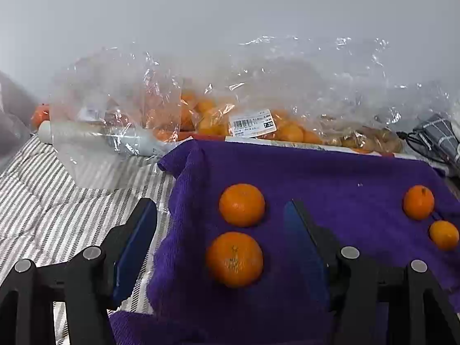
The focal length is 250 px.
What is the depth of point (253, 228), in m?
0.210
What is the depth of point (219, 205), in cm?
21.0
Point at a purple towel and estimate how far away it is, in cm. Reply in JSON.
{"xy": [248, 324], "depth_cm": 13.3}
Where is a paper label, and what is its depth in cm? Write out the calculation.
Position in the image: (248, 124)
Endpoints: (229, 128), (272, 119)
Size in pixels = √((272 − 229)² + (128 − 119)²) = 44 px
Real size ≈ 5.8 cm
Depth = focal length × real size / size in pixels = 250 × 5.8 / 44 = 33.0 cm
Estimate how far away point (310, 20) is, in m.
0.354
